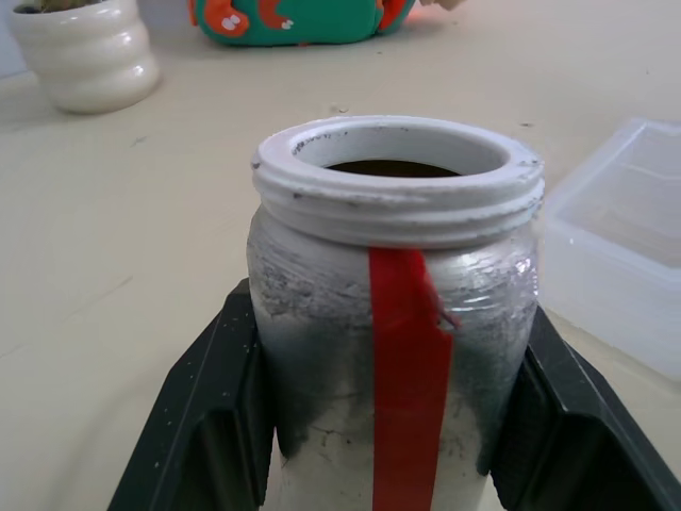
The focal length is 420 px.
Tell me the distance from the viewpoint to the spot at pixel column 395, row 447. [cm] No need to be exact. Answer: 6cm
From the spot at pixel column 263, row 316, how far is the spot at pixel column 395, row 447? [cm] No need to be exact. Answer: 3cm
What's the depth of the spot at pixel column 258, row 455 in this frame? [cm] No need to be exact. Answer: 7cm
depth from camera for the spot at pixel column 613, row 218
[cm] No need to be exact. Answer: 19cm
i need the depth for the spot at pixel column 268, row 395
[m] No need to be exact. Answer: 0.07m
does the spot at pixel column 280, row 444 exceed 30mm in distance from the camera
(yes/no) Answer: yes
